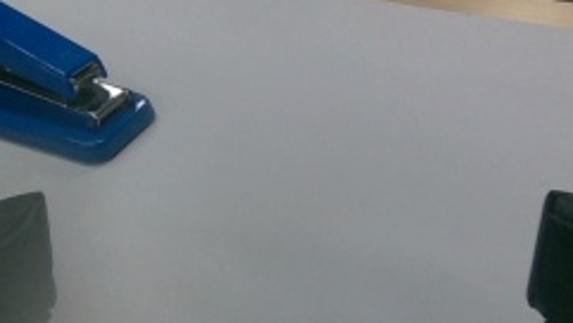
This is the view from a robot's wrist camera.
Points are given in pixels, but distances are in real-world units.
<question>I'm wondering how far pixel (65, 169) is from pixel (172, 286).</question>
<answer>8.7 cm.</answer>
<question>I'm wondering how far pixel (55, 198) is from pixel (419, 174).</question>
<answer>15.8 cm.</answer>
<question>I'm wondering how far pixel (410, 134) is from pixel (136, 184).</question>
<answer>13.1 cm.</answer>
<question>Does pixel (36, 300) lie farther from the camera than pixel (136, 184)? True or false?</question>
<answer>False.</answer>
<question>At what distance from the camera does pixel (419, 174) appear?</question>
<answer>23.1 cm.</answer>
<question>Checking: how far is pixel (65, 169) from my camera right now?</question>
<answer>22.8 cm.</answer>
